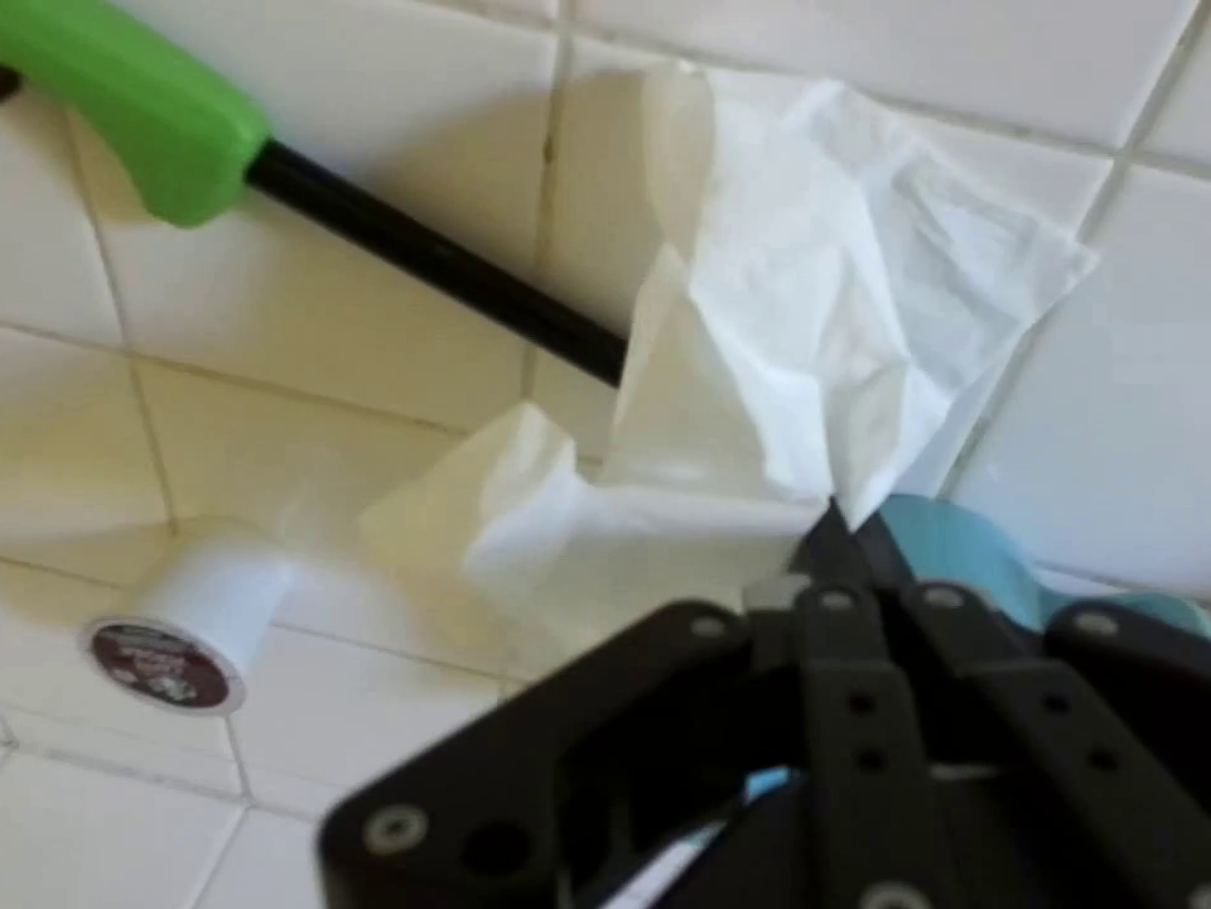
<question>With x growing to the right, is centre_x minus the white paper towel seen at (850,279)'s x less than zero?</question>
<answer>yes</answer>
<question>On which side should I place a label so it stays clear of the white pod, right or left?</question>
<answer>right</answer>
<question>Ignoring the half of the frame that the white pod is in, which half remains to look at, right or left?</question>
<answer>right</answer>
